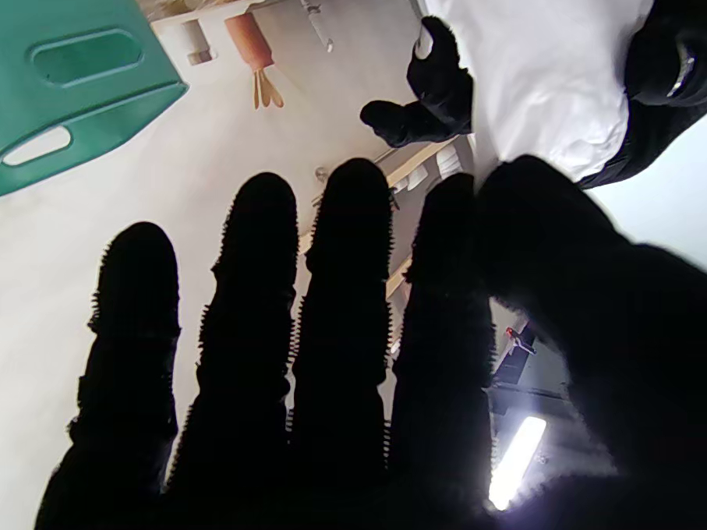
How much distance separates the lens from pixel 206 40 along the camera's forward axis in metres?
0.736

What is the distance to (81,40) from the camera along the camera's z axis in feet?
0.948

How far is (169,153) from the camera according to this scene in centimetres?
69.3

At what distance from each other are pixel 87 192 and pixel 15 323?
210 millimetres

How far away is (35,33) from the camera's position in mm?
270

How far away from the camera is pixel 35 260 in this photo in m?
0.565

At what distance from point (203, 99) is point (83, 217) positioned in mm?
289

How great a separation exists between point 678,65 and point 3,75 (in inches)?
13.96

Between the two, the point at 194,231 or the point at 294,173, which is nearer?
the point at 194,231

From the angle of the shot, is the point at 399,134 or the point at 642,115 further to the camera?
the point at 399,134

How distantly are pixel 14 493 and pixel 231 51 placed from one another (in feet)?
2.553

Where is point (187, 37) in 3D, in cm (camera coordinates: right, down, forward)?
(-28.6, -39.1, 71.3)

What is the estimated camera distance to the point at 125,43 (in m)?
0.312

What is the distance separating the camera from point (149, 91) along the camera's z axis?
317 millimetres

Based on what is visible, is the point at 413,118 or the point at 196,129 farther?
the point at 196,129

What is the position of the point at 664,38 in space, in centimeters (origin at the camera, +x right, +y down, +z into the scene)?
(8.9, -6.5, 12.8)

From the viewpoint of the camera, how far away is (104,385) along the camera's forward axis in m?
0.098

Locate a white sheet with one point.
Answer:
[532,73]
